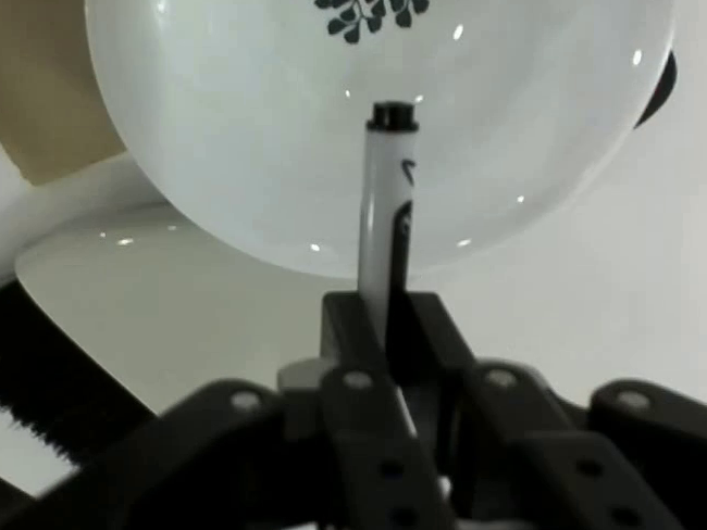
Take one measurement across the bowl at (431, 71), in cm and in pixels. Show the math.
Physical span ≈ 14.5 cm
Endpoints: (95, 71), (660, 71)
Apparent span = 660 − 95 = 565 px
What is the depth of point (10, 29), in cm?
26.3
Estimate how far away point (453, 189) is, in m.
0.241
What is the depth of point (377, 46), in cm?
25.7
